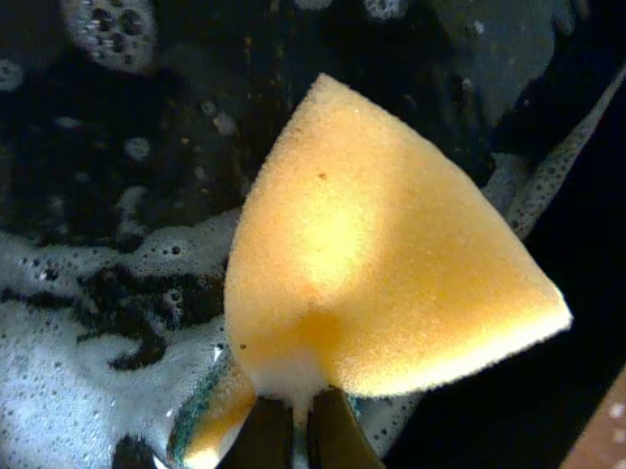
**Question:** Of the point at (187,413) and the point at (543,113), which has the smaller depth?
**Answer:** the point at (187,413)

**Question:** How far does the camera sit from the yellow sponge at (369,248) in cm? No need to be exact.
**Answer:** about 9 centimeters

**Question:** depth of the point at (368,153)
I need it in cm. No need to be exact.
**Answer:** about 9 centimeters

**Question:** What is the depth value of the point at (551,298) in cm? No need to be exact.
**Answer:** about 8 centimeters

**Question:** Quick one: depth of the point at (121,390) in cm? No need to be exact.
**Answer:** about 9 centimeters

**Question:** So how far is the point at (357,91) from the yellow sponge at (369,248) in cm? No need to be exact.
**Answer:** about 4 centimeters

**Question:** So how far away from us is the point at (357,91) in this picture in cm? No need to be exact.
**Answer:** about 10 centimeters

